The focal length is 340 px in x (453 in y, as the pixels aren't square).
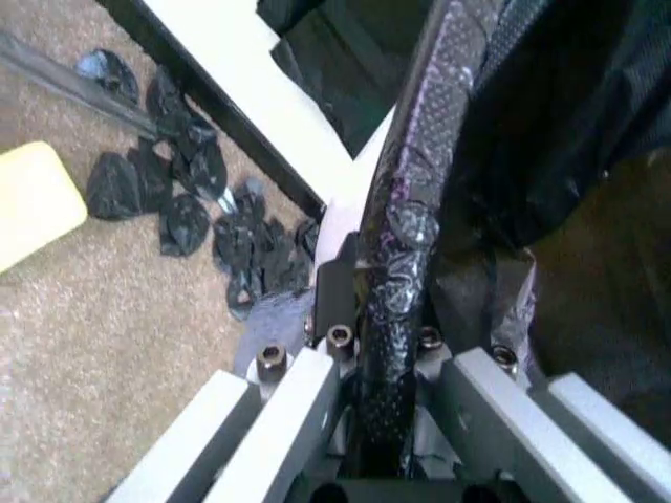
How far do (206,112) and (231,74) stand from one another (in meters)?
0.08

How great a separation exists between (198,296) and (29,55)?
10.44 inches

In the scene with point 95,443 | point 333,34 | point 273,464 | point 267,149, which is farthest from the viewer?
point 267,149

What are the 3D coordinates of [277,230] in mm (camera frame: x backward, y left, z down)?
(-605, 100, -34)

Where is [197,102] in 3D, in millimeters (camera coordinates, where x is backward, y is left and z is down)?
(-478, 193, -163)

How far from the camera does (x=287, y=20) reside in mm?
306

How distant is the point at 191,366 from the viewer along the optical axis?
0.47m

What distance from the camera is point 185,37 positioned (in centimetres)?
40.3

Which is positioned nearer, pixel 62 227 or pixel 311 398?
pixel 311 398

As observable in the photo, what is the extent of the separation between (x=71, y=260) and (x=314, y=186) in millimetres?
363

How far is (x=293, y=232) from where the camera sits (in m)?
0.64

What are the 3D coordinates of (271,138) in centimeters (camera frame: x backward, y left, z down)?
(-52.4, 9.7, -13.5)

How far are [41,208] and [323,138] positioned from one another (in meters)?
0.33

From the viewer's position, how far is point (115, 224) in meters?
0.40

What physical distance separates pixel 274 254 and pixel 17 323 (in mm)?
342

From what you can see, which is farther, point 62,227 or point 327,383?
point 62,227

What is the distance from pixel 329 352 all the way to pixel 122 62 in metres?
0.44

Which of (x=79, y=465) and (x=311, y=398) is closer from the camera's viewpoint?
(x=311, y=398)

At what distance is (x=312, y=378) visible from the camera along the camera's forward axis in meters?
0.08

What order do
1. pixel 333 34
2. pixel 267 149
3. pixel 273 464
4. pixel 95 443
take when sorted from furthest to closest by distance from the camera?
pixel 267 149 > pixel 95 443 > pixel 333 34 > pixel 273 464

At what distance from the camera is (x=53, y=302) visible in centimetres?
34.7

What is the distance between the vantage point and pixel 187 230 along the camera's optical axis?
46.8 centimetres

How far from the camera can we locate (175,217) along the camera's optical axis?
0.45 m
